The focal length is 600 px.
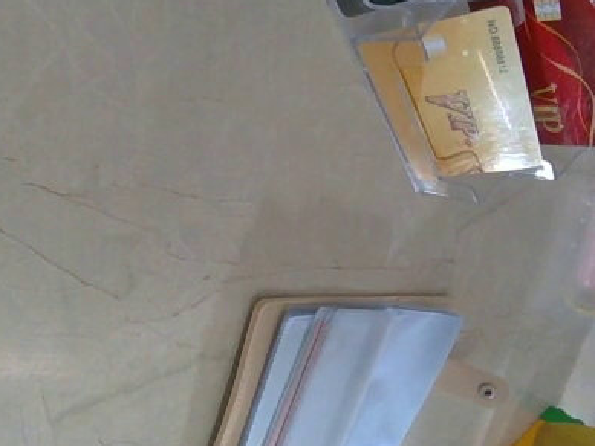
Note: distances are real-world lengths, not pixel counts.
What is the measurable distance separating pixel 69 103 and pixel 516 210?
0.970ft

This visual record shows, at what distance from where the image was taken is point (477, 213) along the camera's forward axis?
35.5 centimetres

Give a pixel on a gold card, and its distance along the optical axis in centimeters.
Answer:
(473,100), 25.0 centimeters

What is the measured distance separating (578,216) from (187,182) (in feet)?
1.12

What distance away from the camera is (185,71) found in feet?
0.64

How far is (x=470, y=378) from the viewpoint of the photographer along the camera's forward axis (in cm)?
38.7

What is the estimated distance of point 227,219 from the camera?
0.23 m

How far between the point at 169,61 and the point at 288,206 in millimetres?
84

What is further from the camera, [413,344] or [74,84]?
[413,344]

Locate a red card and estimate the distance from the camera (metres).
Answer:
(580, 54), 0.240 metres

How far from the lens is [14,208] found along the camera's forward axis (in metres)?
0.17

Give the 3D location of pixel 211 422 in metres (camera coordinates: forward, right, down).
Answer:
(0.263, -0.038, 0.089)

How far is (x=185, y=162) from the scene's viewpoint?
0.675 feet

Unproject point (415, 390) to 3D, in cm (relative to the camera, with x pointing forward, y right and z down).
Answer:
(35.8, 6.7, 9.7)

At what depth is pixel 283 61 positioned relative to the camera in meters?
0.22

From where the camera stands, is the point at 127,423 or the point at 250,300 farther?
the point at 250,300

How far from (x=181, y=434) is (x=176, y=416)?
0.037 ft

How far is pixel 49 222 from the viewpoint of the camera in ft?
0.58
